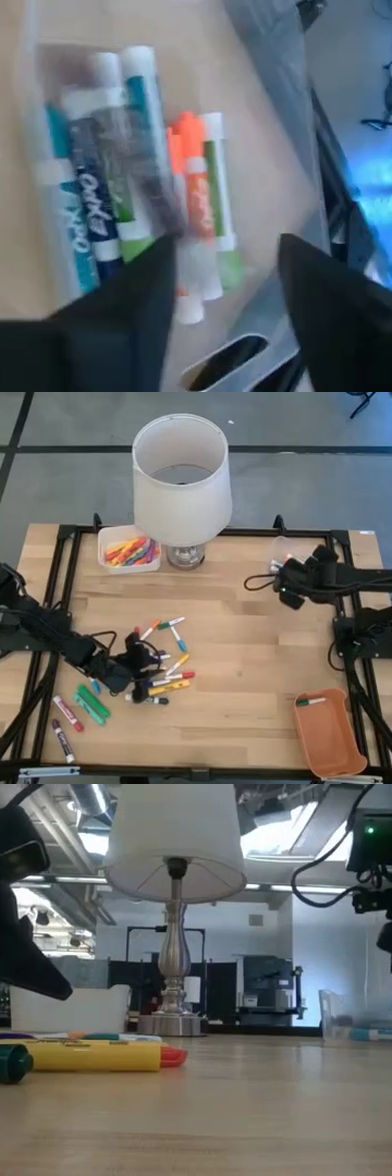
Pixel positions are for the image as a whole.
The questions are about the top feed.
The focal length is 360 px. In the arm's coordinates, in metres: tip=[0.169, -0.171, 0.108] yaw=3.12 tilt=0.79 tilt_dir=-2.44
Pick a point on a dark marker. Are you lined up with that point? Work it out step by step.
Dark marker: pixel (134, 158)
Going straight down, the gripper lands at: (116, 249)
Error right in the image ≈ 0.004 m
Error up in the image ≈ 0.045 m
Image right, in the arm's axes = (cos(yaw), sin(yaw)) = (cos(3.12), sin(3.12)) = (-1.000, 0.022)
Image up, in the arm's axes = (-sin(yaw), cos(yaw)) = (-0.022, -1.000)
Move = error right * image right + error up * image up = 0.004 * (-1.000, 0.022) + 0.045 * (-0.022, -1.000) = (-0.005, -0.045) m
Target = tip + move = (0.169, -0.171) + (-0.005, -0.045) = (0.164, -0.216) m
Distance to move = sqrt((-0.005)^2 + (-0.045)^2) = 0.045 m
Lined up (within 0.02 m)? 0.045 >= 0.02, so no
